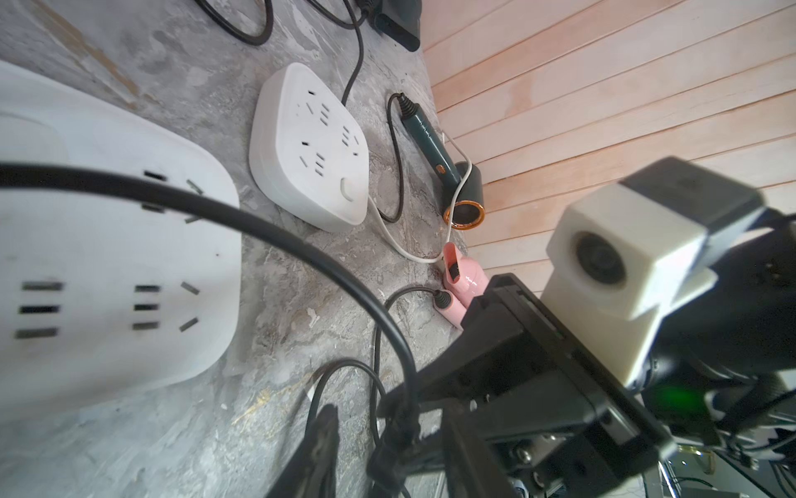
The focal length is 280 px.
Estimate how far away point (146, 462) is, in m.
0.116
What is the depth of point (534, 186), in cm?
63.3
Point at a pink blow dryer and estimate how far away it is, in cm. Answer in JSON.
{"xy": [465, 281], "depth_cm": 42.5}
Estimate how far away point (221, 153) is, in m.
0.167
